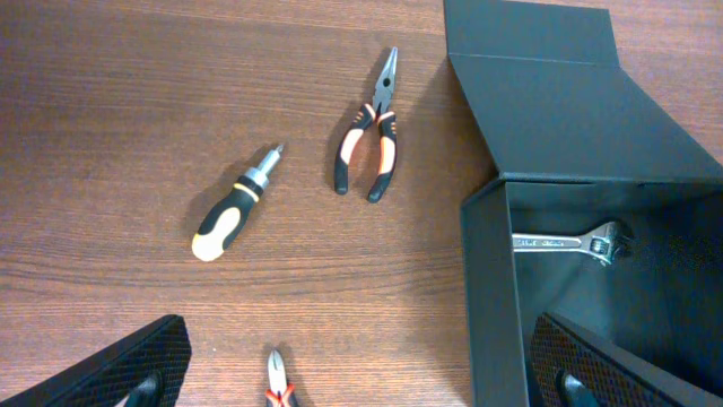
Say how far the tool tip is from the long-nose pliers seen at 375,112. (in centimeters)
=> 28.2 cm
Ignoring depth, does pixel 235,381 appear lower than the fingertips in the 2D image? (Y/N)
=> Y
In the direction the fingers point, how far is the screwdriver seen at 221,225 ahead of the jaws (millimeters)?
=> 182 mm
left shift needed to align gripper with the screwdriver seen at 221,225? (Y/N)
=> Y
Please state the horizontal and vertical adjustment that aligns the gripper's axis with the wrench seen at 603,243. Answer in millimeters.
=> Right: 233 mm / down: 115 mm
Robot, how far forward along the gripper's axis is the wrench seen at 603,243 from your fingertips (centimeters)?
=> 22.7 cm
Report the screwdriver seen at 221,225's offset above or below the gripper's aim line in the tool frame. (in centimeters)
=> Down: 7.1 cm
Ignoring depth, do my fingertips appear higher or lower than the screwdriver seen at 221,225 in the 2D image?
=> Lower
